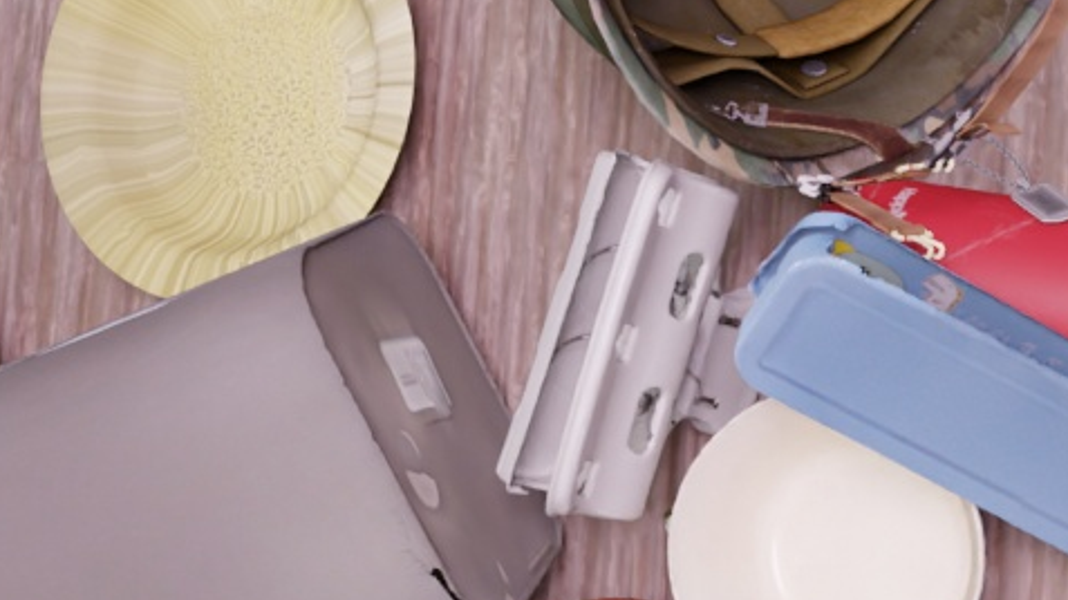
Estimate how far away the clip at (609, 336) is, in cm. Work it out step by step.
Endpoints: (702, 175), (590, 518)
True span ≈ 13.0 cm
Apparent span = sqrt((702 - 590)^2 + (518 - 175)^2) = 361 px
Focal length ≈ 2050 px
Distance from the camera = focal length * true span / apparent span = 2050 * 13.0 / 361 = 73.8 cm
